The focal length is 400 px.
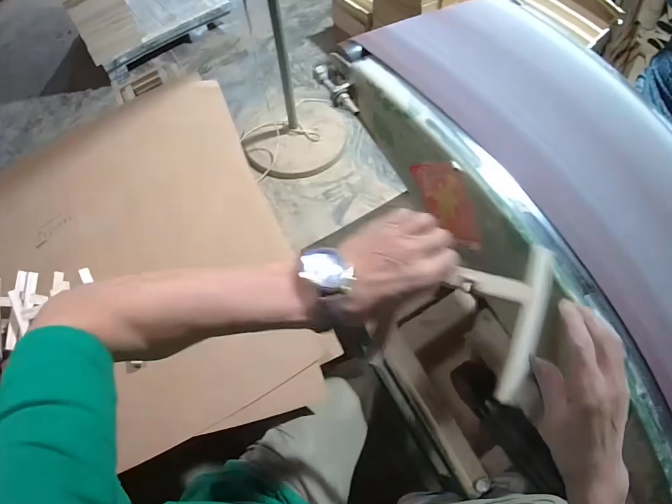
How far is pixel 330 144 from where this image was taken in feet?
4.829

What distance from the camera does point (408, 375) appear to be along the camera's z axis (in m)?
0.593

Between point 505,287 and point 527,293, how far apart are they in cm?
2.4

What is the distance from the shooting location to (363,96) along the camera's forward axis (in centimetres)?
63.7

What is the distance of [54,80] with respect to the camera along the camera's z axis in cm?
185.4

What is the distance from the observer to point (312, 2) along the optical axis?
6.628 ft

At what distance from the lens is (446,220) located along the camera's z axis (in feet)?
1.997

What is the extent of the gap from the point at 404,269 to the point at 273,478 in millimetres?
350

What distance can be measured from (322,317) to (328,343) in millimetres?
303

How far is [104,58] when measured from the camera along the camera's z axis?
1567 mm

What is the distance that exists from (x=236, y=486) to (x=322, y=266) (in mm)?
350

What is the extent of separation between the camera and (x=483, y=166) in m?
0.507

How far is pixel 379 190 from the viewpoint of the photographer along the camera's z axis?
135.5 cm

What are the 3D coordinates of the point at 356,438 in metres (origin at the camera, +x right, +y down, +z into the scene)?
(0.045, 0.302, 0.597)

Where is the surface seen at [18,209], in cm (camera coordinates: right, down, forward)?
(-79.0, -9.3, 75.8)

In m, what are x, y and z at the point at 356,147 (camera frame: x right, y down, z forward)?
(0.086, -0.392, 1.472)

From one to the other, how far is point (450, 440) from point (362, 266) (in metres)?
0.390
